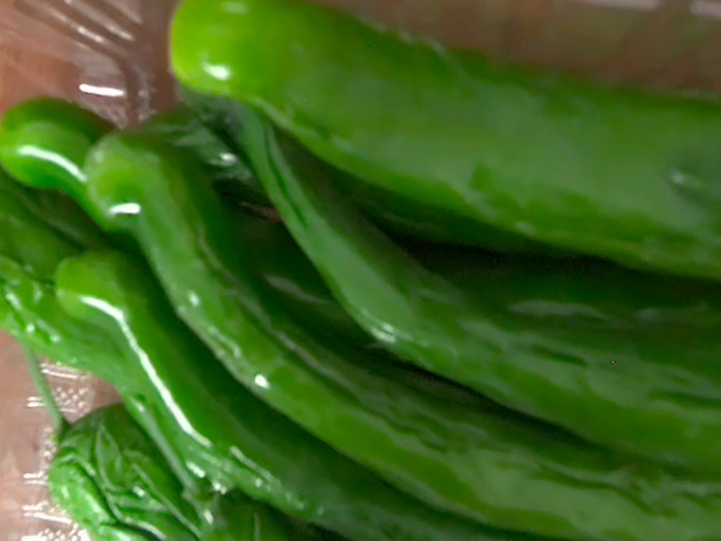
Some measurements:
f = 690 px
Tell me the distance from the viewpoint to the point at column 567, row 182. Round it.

8 centimeters

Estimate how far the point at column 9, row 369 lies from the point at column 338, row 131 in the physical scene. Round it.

8 centimeters

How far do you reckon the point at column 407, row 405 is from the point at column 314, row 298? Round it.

2 centimeters

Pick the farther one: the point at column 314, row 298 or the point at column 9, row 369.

the point at column 9, row 369

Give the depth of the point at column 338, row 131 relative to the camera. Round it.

8 centimeters

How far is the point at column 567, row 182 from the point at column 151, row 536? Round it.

8 centimeters

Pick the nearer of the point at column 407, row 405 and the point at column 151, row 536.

the point at column 407, row 405

